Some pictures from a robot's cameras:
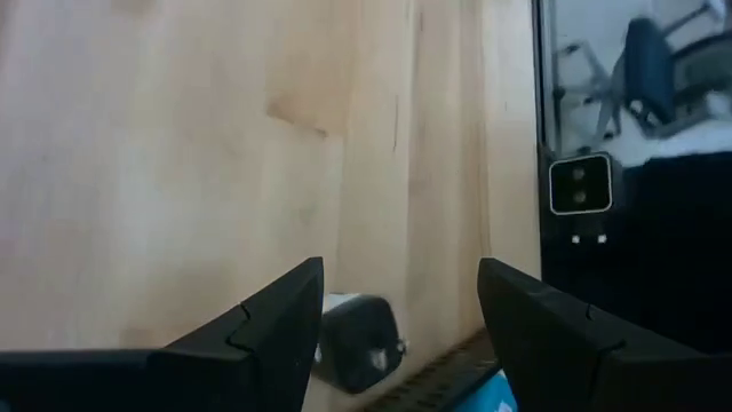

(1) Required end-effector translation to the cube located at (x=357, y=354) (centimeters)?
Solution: left 1.5; down 5.6; forward 3.0
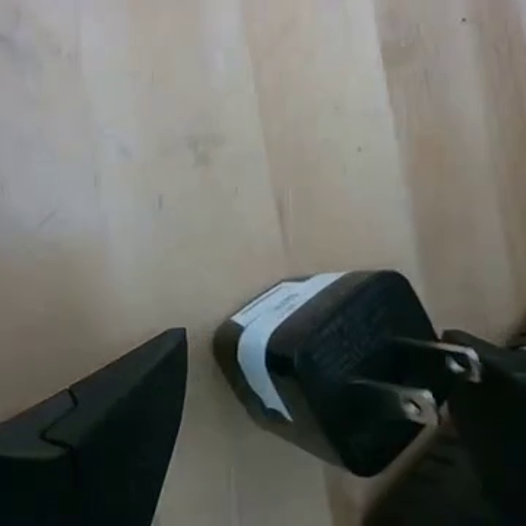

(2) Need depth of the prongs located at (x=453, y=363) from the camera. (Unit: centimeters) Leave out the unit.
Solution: 9.3
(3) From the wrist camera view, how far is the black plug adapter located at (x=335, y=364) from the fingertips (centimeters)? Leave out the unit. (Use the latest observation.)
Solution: 1.7
